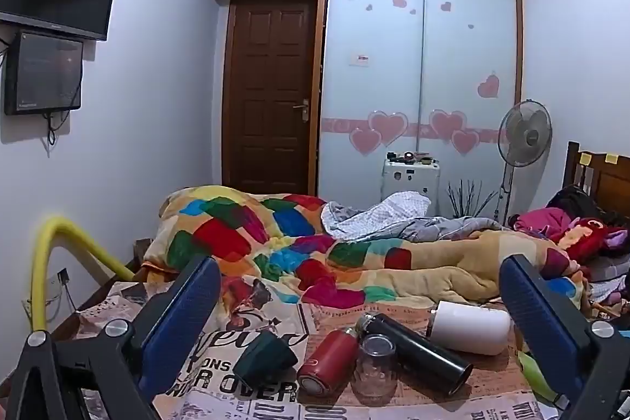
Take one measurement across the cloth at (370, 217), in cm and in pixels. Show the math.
Physical size ≈ 42.5 cm
Endpoints: (322, 224), (427, 209)
Apparent size = √((427 - 322)² + (224 - 209)²) = 106 px
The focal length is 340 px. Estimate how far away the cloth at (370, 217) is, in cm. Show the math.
Distance from the camera = focal length × physical size / apparent size = 340 × 42.5 / 106 = 136.3 cm
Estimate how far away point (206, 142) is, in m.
2.786
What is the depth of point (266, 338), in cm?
44.4
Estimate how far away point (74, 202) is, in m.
1.081
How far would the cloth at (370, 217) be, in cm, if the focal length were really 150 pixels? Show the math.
Distance from the camera = focal length × physical size / apparent size = 150 × 42.5 / 106 = 60.1 cm
